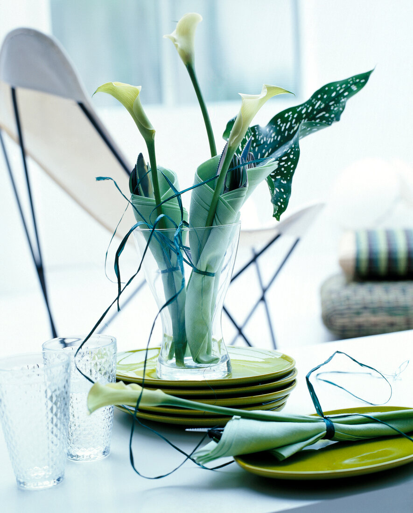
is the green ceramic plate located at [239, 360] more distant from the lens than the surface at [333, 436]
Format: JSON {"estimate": true}
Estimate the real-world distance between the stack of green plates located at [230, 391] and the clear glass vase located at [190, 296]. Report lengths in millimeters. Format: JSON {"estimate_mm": 140}
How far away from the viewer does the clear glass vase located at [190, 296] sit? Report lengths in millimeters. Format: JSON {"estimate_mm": 1121}
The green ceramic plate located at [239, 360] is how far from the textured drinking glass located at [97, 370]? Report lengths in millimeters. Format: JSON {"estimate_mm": 253}
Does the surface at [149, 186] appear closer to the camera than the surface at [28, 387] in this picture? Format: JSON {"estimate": false}
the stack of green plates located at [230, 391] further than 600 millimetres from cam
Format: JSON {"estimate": true}
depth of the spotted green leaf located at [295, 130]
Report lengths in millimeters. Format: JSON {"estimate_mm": 1225}
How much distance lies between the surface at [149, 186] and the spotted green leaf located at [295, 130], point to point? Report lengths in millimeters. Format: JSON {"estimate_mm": 244}
